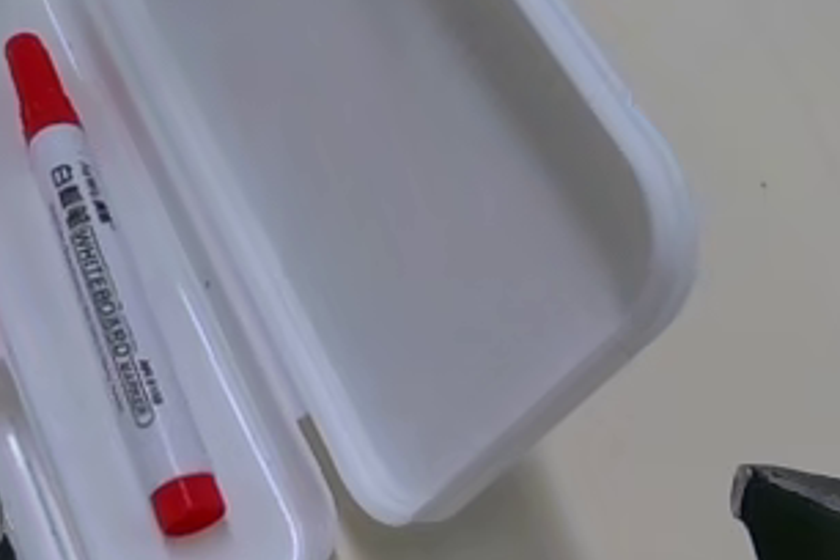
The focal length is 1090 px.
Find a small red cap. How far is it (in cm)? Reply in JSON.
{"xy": [188, 503], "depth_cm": 20.5}
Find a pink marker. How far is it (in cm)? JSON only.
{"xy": [157, 426], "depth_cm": 21.3}
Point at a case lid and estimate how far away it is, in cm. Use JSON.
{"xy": [443, 207], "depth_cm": 17.9}
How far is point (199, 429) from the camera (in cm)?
21.9
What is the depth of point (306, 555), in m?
0.210
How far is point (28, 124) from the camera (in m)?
0.242
